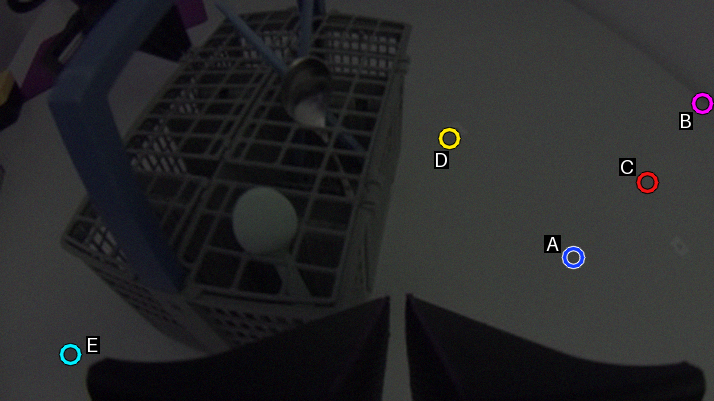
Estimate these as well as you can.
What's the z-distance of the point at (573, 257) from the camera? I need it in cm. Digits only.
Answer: 28
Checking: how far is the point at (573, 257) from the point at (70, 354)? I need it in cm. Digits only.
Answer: 40
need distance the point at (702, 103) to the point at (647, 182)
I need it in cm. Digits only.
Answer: 23
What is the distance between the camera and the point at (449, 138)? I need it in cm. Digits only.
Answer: 37
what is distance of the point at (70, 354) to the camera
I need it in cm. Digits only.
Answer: 25
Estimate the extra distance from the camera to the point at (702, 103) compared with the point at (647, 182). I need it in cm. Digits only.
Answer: 8
